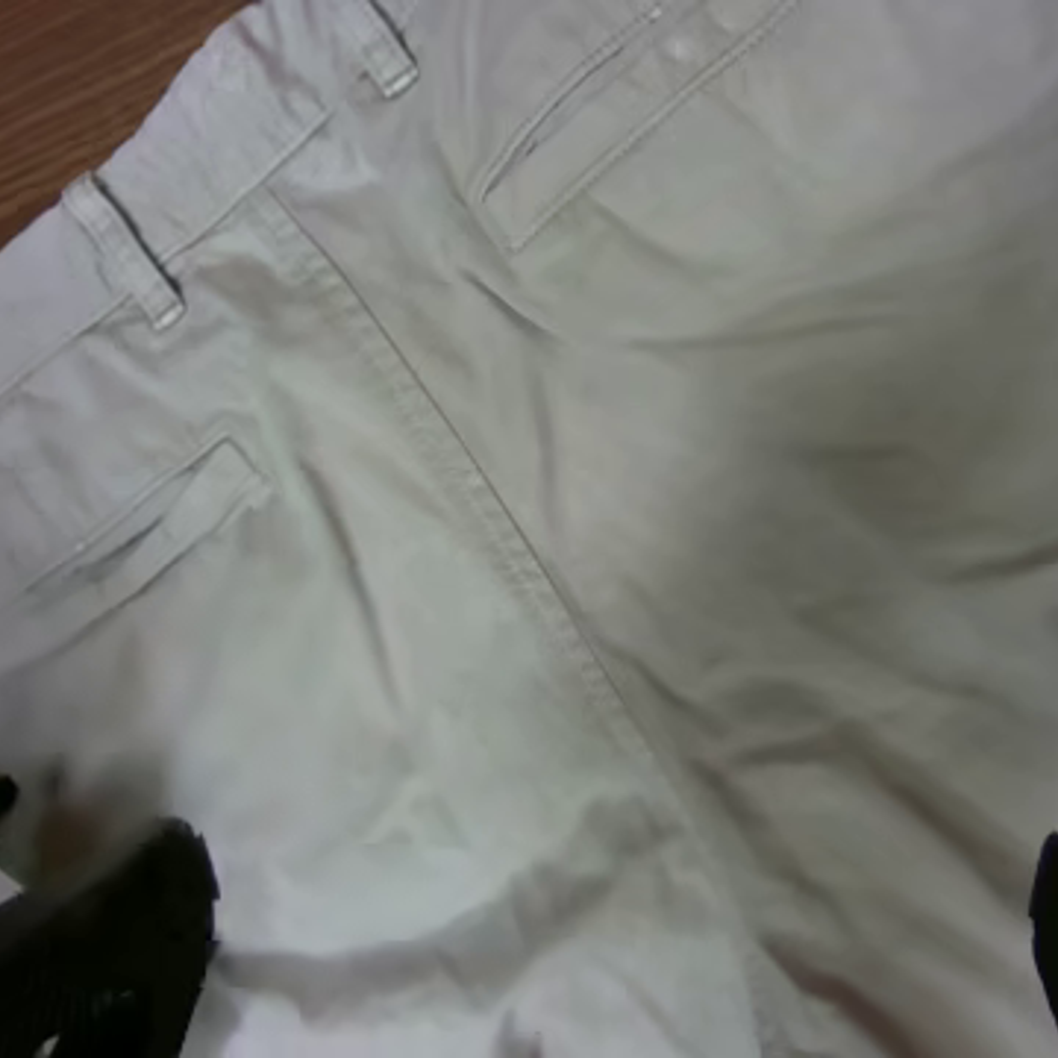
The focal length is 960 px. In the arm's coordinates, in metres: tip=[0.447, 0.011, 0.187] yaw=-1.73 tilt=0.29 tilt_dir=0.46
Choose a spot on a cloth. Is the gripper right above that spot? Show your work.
Cloth: pixel (697, 456)
Where the gripper would land: (738, 523)
Error right in the picture ≈ -0.012 m
Error up in the picture ≈ 0.019 m
Picture right, in the arm's axes = (cos(yaw), sin(yaw)) = (cos(-1.73), sin(-1.73)) = (-0.159, -0.987)
Picture up, in the arm's axes = (-sin(yaw), cos(yaw)) = (0.987, -0.159)
Move = error right · picture right + error up · picture up = -0.012 · (-0.159, -0.987) + 0.019 · (0.987, -0.159) = (0.021, 0.009) m
New position = tip + move = (0.447, 0.011) + (0.021, 0.009) = (0.468, 0.020) m
Distance to move = √(0.021² + 0.009²) = 0.023 m
Lined up (within 0.02 m)? 0.023 ≥ 0.02, so no
